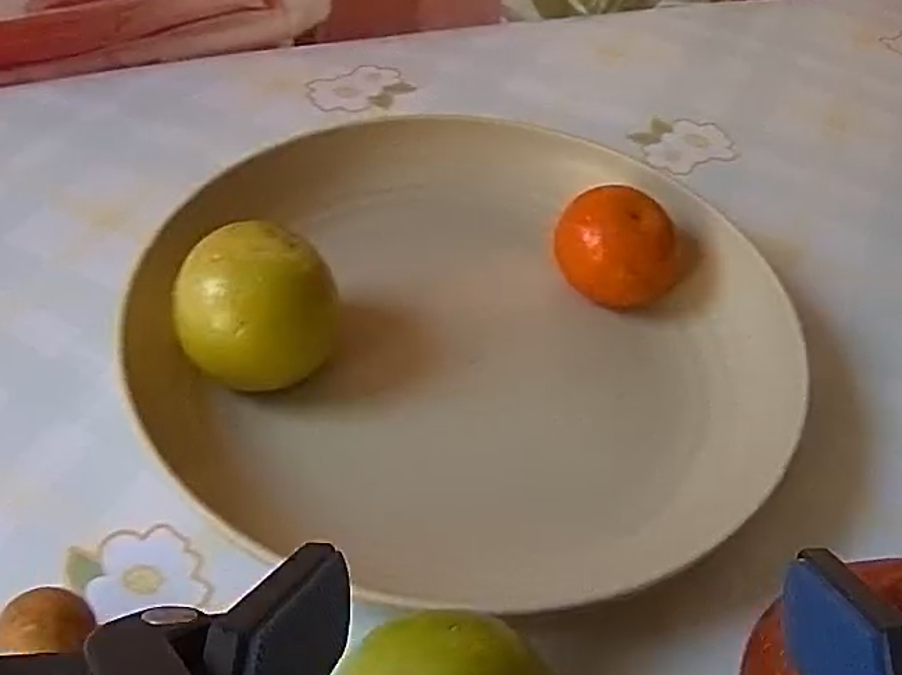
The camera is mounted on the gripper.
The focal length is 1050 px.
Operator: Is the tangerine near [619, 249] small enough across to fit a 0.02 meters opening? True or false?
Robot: False
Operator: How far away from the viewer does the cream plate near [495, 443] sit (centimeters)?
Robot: 28.8
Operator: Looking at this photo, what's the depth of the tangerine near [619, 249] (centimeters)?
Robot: 31.8
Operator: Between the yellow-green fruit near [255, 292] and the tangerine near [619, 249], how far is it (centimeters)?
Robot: 11.2
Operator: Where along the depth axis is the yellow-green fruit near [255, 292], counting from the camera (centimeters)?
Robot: 26.5
